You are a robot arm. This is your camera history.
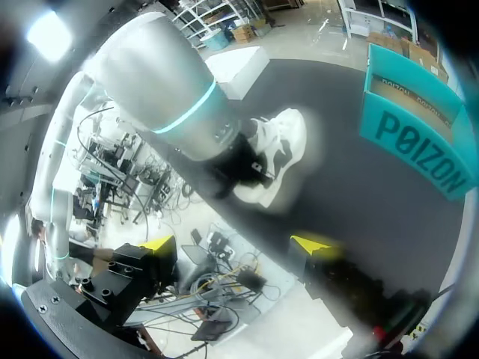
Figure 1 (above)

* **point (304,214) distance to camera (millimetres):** 342
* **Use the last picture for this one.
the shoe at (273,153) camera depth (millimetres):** 340
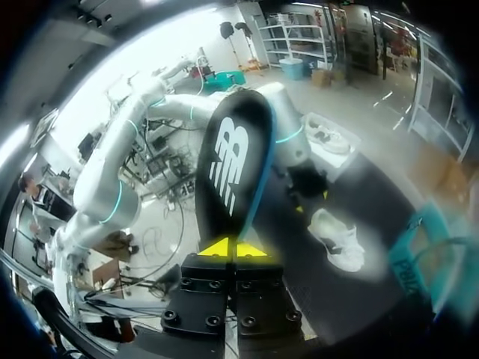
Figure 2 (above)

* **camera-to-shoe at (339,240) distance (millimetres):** 413
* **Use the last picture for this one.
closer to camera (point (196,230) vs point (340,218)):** point (340,218)
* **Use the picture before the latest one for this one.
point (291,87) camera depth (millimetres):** 471
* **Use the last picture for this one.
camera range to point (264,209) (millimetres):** 675
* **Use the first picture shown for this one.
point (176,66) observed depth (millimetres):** 99
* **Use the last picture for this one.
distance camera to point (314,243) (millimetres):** 517
